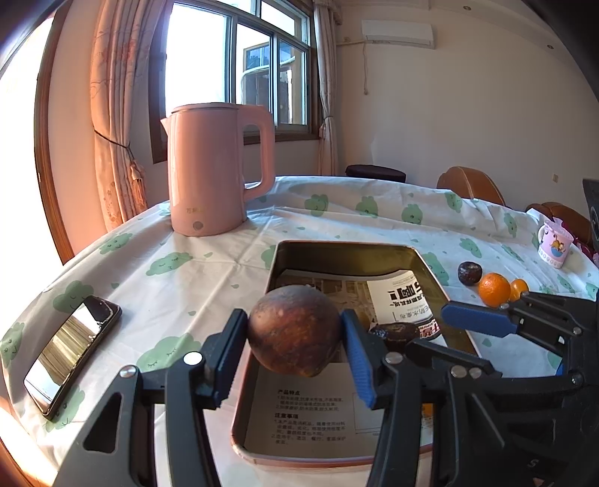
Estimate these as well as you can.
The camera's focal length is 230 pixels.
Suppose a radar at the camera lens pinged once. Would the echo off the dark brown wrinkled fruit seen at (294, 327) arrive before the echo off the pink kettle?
yes
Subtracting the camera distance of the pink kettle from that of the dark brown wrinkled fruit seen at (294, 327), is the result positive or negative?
negative
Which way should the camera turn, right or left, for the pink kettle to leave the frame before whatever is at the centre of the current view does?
right
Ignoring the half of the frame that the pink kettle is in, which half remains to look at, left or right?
right
